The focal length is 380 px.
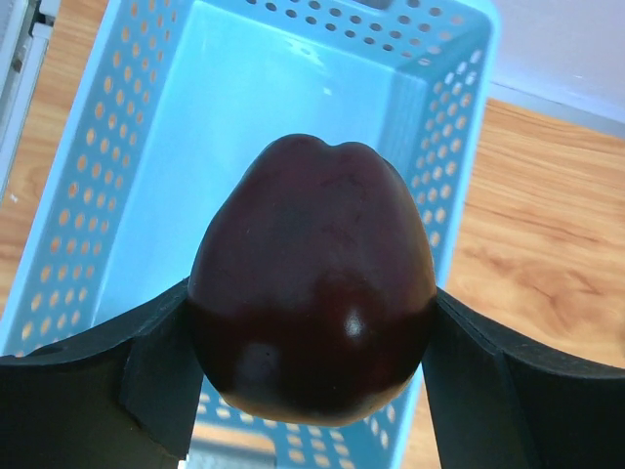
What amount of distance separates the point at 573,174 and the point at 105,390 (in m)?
0.373

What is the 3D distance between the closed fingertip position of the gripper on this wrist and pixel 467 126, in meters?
0.142

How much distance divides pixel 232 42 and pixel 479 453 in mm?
295

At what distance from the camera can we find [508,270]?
0.310m

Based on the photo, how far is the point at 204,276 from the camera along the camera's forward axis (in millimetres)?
101

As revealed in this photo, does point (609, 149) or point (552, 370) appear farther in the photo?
point (609, 149)

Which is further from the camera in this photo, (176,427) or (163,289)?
(163,289)

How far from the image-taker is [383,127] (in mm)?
295

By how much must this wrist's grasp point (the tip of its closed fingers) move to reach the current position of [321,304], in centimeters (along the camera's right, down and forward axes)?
(0.2, -0.3, -6.0)

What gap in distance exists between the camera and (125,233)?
0.868 ft

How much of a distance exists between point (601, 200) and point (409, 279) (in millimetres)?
319

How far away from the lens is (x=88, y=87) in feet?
0.625

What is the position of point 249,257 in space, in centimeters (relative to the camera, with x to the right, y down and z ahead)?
(-1.7, 0.5, 9.5)

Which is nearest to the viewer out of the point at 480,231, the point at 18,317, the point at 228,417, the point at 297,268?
the point at 297,268

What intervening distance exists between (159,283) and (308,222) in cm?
20.6

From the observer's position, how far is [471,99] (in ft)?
0.744

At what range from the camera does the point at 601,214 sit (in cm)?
32.6

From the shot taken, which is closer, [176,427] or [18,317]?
[176,427]

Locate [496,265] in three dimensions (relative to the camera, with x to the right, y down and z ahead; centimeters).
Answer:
(14.5, 2.2, 30.9)

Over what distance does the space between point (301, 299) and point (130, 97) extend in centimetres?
20.4

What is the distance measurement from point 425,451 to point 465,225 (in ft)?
0.588

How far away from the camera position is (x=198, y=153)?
275 mm

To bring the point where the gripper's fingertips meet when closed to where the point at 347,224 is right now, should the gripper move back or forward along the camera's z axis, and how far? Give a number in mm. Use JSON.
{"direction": "back", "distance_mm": 52}

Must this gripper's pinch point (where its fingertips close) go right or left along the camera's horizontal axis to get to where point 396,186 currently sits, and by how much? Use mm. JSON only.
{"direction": "right", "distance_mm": 24}

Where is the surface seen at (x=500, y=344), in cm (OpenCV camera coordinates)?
(4.0, 2.4, 8.4)

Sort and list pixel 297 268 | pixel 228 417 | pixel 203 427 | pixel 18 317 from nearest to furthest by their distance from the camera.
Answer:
pixel 297 268 → pixel 18 317 → pixel 228 417 → pixel 203 427

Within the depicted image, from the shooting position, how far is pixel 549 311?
1.029ft
